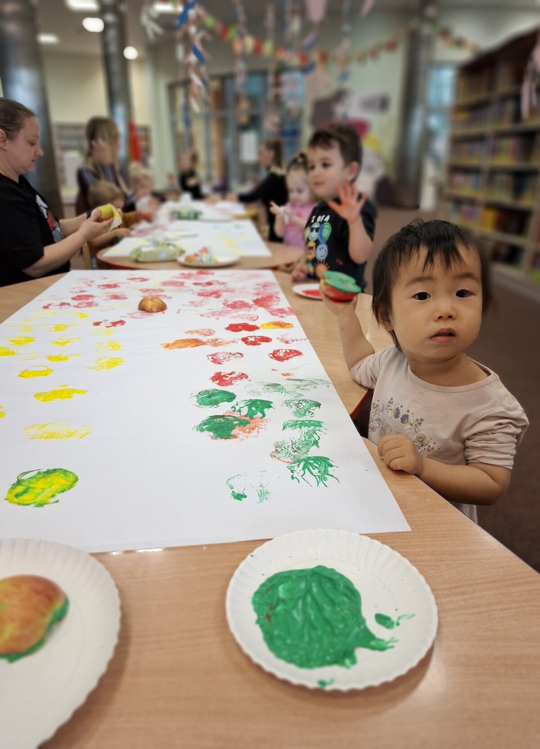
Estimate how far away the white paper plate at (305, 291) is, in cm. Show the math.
Opposite edges: (292, 289), (320, 292)
True size: about 8.8 cm
Apparent size = sqrt((320 - 292)^2 + (292 - 289)^2) = 28 px
Focal length: about 510 px
Depth = focal length * true size / apparent size = 510 * 8.8 / 28 = 160.3 cm
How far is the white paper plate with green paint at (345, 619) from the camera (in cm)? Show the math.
Opposite edges: (225, 610), (437, 610)
True size: about 19.0 cm
Apparent size = 437 - 225 = 212 px
Depth = focal length * true size / apparent size = 510 * 19.0 / 212 = 45.7 cm
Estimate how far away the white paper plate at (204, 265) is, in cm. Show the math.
Opposite edges: (177, 261), (236, 264)
True size: about 22.3 cm
Apparent size = sqrt((236 - 177)^2 + (264 - 261)^2) = 59 px
Depth = focal length * true size / apparent size = 510 * 22.3 / 59 = 192.8 cm
